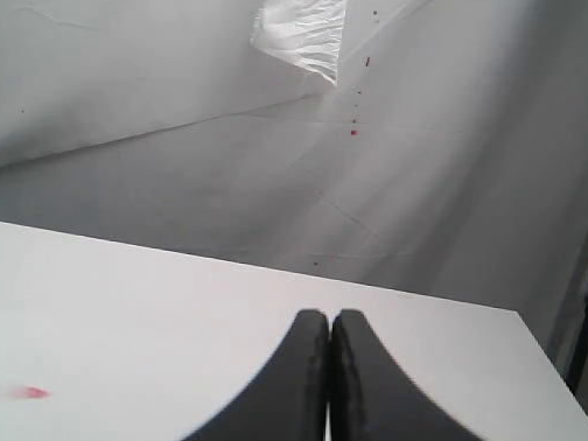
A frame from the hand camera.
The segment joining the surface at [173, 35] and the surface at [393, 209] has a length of 17.7 inches.
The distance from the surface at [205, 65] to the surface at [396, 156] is 13.3 inches.
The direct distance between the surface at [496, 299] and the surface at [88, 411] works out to 31.6 inches.
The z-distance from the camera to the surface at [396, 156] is 37.5 inches.
